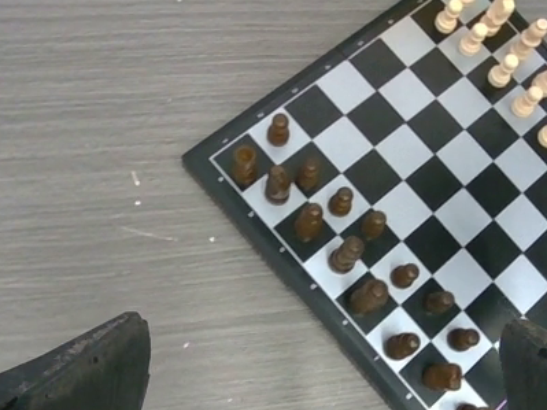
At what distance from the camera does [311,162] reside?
396mm

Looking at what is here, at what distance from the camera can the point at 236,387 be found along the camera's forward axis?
38.0 cm

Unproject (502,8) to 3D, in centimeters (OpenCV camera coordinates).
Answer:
(16.7, -14.2, 42.8)

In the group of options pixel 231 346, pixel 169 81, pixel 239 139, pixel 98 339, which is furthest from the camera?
pixel 169 81

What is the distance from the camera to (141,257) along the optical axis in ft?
1.321

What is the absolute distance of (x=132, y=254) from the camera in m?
0.403

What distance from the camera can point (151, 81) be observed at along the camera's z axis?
442 millimetres

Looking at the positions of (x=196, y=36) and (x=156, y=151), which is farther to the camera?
(x=196, y=36)

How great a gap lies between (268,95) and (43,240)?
180mm

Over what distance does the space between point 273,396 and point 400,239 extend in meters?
0.136

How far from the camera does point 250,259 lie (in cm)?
40.7

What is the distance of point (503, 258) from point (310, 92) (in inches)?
7.13

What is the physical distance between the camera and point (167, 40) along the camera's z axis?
45.4 centimetres

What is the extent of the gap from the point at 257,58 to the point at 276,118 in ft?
0.261

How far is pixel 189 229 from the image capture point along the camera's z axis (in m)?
0.411

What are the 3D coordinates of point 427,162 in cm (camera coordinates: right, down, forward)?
(11.1, -3.0, 42.1)

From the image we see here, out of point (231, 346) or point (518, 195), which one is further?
point (518, 195)

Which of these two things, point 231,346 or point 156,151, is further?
point 156,151

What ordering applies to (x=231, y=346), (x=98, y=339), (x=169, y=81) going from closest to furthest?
(x=98, y=339) → (x=231, y=346) → (x=169, y=81)

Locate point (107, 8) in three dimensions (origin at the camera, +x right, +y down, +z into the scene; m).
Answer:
(-0.119, -0.142, 0.457)

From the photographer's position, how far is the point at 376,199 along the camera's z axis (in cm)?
40.9

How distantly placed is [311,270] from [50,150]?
19.5 cm

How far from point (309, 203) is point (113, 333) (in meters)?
0.249
